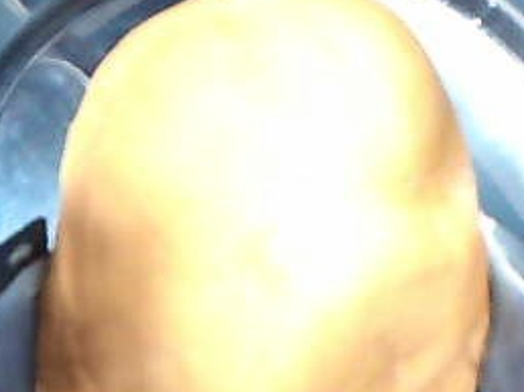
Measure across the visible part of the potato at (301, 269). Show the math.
True span ≈ 5.3 cm
Opposite edges: (51, 269), (488, 269)
Apparent span = 488 - 51 = 437 px
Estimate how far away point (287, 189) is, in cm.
9.8
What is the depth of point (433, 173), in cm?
10.6
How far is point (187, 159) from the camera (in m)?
0.099
